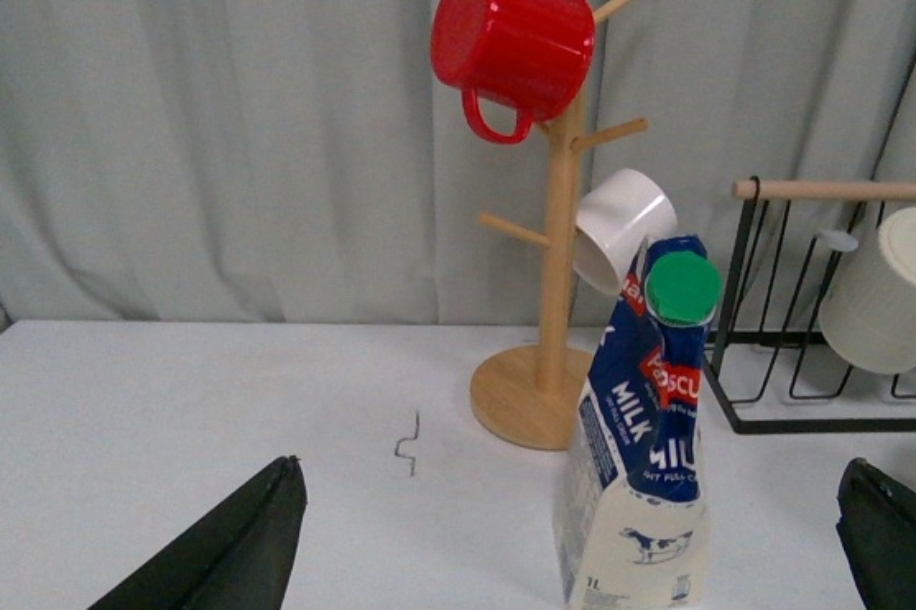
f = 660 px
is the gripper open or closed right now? it's open, with its two fingers spread wide apart.
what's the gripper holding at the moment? nothing
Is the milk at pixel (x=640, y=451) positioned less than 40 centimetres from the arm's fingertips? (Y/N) Y.
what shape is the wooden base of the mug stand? a flat round disc
